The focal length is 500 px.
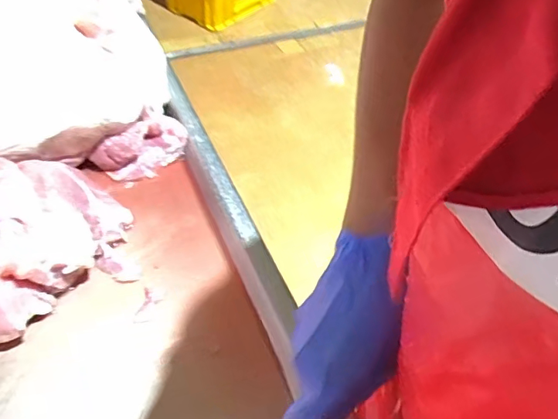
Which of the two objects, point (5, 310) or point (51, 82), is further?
point (51, 82)

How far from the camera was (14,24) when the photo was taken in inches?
24.69

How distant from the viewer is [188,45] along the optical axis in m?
2.364

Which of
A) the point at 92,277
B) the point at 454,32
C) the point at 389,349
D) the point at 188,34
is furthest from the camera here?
the point at 188,34

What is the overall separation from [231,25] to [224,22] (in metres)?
0.055

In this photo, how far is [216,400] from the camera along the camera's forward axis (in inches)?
18.97

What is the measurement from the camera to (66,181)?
54.1 centimetres

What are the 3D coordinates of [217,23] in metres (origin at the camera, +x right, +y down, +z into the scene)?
(-0.301, -0.911, 2.451)

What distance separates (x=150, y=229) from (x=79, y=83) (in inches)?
9.09

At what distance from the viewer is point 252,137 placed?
1.946m

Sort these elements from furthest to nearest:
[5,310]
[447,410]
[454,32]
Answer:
[5,310], [447,410], [454,32]

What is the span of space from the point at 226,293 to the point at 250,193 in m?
1.216

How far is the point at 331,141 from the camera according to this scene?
6.576ft

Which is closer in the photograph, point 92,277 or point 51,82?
point 92,277

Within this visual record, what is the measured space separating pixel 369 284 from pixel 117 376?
27.5 cm

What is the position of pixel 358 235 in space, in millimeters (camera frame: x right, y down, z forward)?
(54, 18, 341)

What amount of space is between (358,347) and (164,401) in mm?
222

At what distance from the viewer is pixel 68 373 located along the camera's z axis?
469 millimetres

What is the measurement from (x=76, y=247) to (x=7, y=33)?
31.3 cm

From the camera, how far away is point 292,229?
1.667 m

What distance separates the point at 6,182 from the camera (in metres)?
0.534

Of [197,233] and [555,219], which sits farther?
[197,233]

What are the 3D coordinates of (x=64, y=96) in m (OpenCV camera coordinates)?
(-0.288, -0.152, 0.672)
